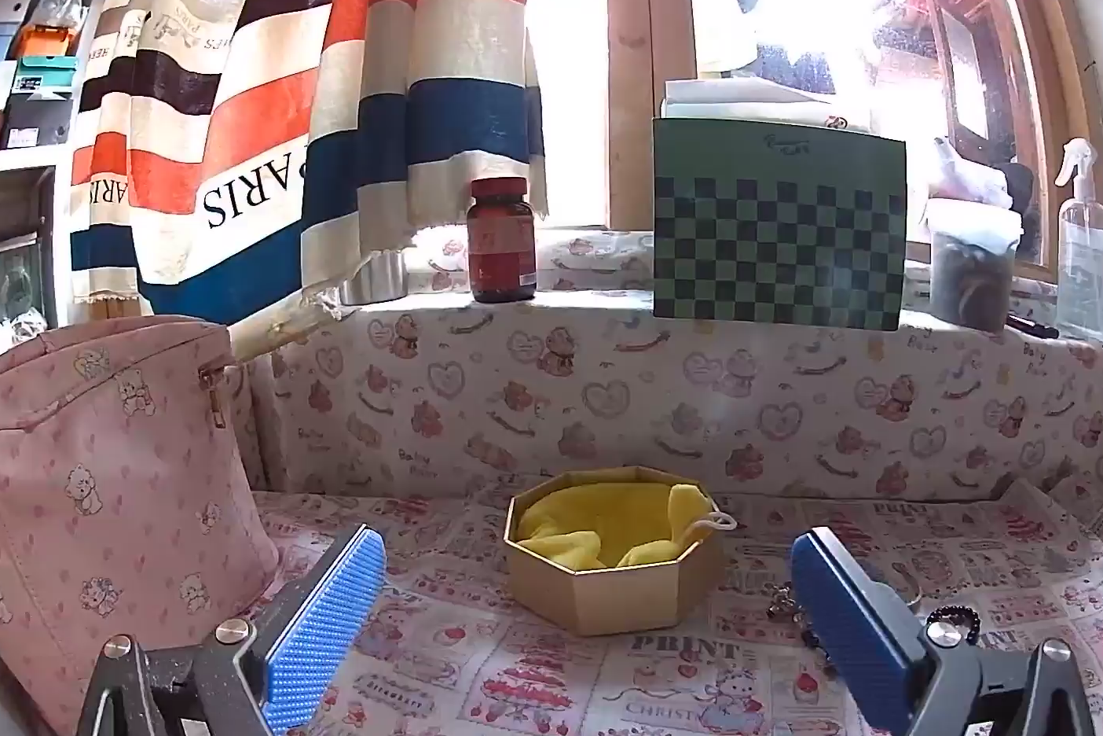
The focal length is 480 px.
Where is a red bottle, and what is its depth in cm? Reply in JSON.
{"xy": [501, 219], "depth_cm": 36.2}
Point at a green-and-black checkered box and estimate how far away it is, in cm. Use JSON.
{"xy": [781, 223], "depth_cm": 27.6}
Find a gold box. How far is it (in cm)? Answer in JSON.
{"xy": [593, 603], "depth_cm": 21.6}
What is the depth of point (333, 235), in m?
0.301
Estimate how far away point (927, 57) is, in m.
0.799
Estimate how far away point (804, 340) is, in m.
0.318
